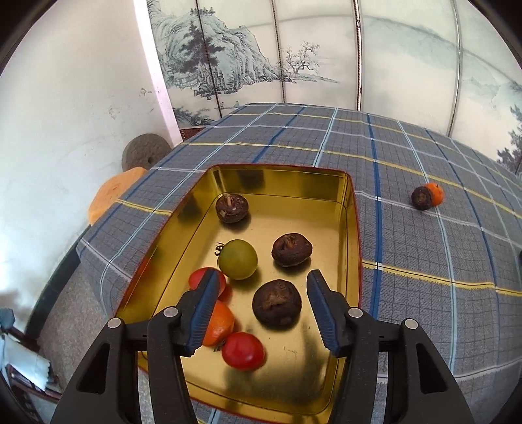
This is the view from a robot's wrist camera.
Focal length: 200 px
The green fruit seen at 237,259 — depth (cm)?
16.8 cm.

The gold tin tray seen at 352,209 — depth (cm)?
17.6 cm.

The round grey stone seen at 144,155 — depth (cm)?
129.5 cm.

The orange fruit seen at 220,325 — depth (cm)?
13.1 cm.

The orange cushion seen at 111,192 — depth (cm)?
66.8 cm.

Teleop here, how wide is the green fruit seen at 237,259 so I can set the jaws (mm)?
About 37 mm, judging by the image.

